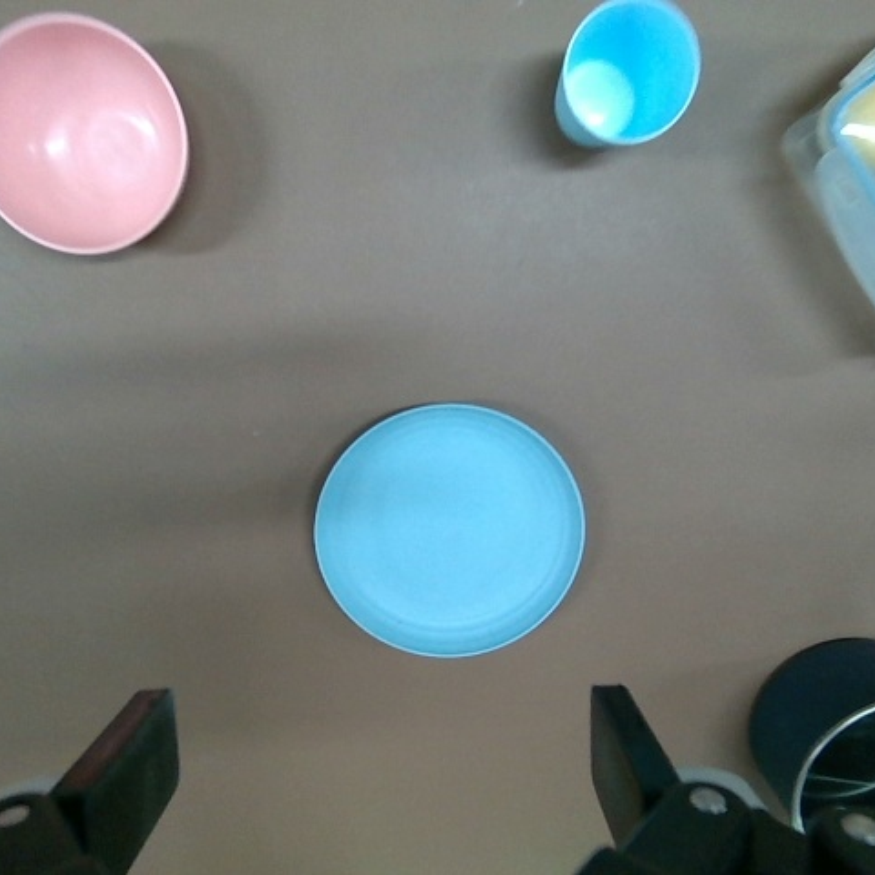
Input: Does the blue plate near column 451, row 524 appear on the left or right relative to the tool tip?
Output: right
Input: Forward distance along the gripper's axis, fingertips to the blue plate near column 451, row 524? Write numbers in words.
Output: thirty-seven centimetres
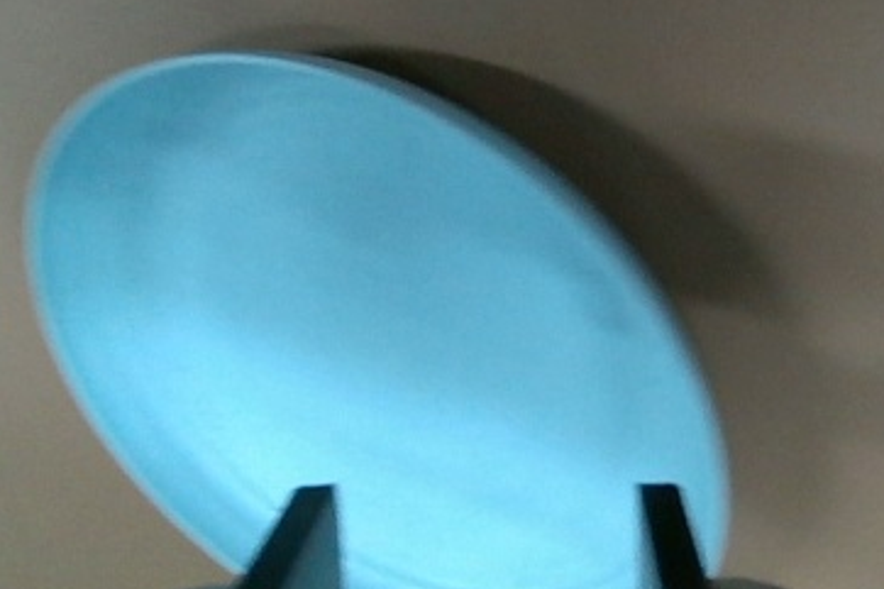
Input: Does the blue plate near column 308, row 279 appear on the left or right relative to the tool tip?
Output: left
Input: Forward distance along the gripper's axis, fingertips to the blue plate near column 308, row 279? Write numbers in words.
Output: ten centimetres
